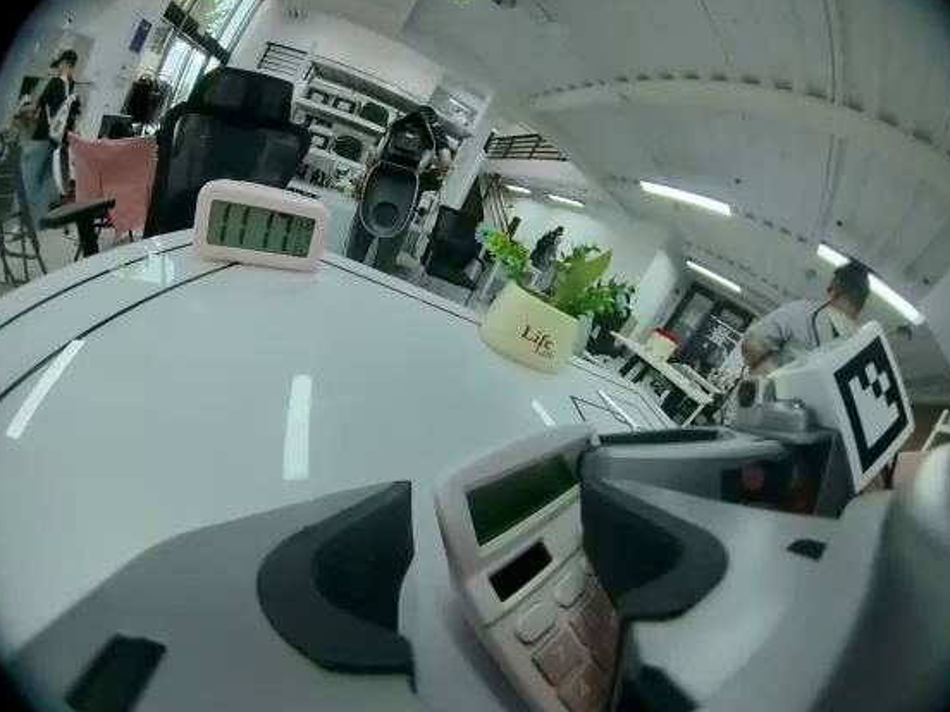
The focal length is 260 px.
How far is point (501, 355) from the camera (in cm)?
31.2
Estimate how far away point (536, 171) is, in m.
4.340
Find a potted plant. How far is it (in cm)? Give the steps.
Position in the image: (530, 327)
Endpoints: (532, 365), (572, 252)
Span in the image = √((572 - 532)² + (365 - 252)²) = 120 px
True span ≈ 14.6 cm
Distance from the camera = focal length × true span / span in the image = 260 × 14.6 / 120 = 31.6 cm
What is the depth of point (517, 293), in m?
0.299
